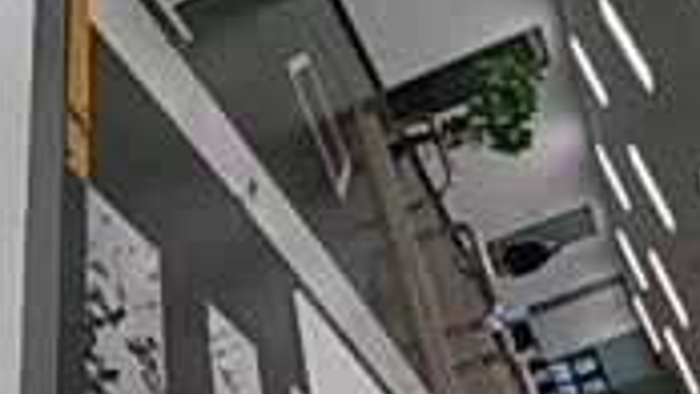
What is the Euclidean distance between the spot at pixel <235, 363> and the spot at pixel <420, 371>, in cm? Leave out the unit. 379
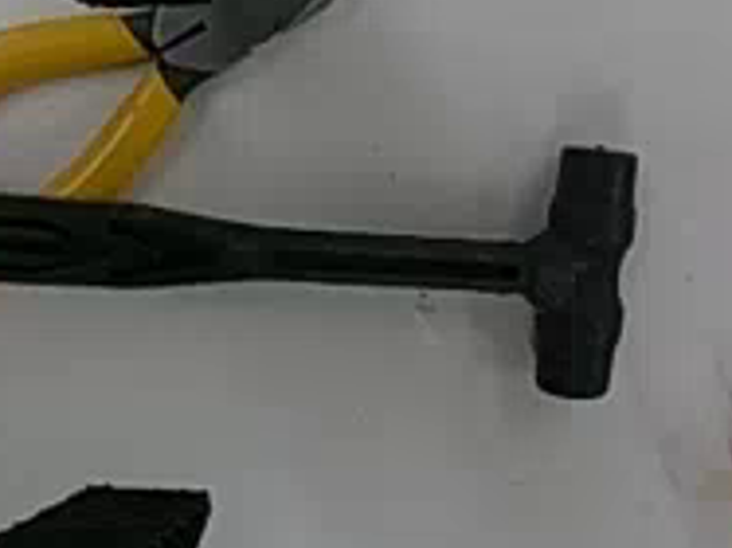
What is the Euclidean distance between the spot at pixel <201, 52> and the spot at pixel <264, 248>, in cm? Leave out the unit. 5
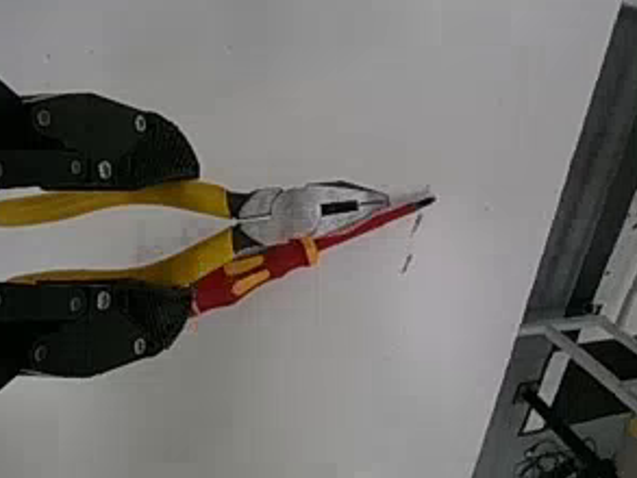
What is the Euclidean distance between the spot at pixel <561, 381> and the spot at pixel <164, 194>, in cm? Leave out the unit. 200
